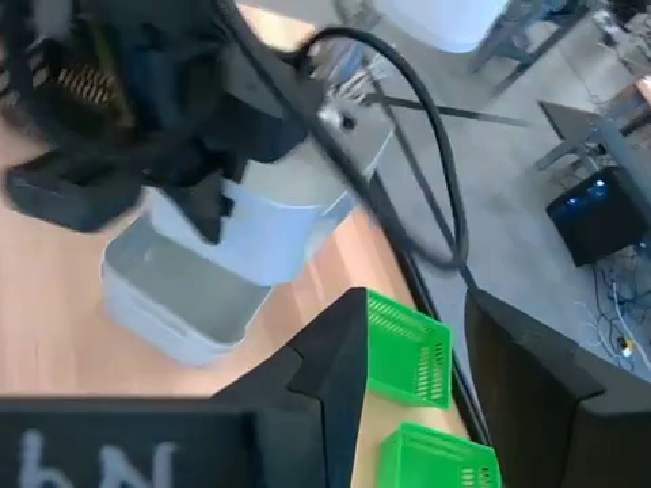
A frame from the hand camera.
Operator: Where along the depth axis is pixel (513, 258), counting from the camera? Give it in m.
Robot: 2.24 m
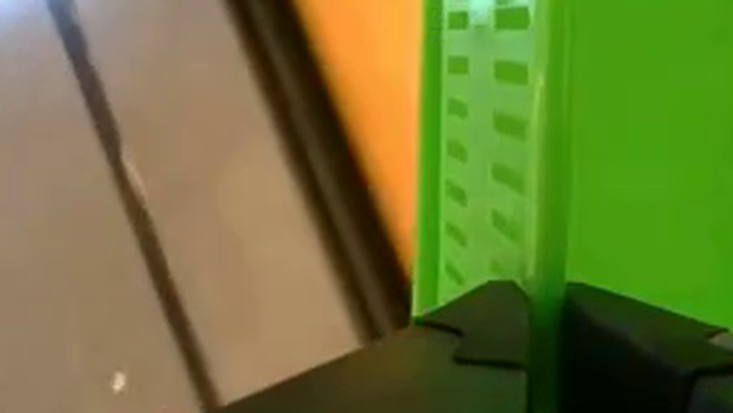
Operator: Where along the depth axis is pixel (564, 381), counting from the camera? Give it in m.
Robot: 0.09 m
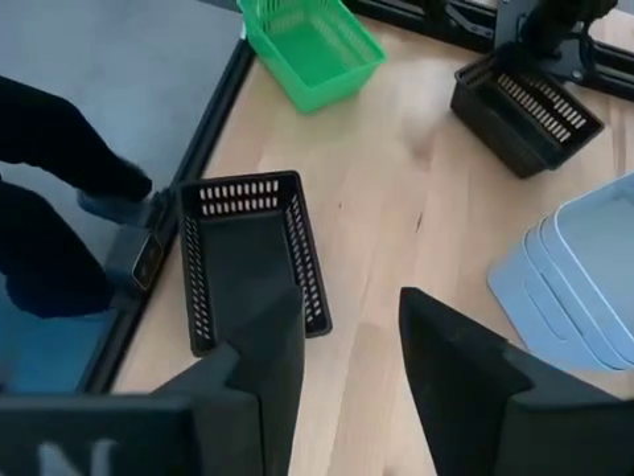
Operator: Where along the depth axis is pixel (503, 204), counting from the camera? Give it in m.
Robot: 0.49 m
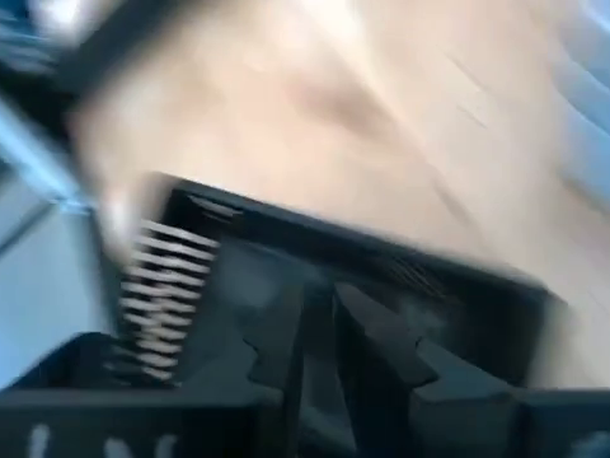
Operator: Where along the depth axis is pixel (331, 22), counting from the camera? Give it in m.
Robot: 0.27 m
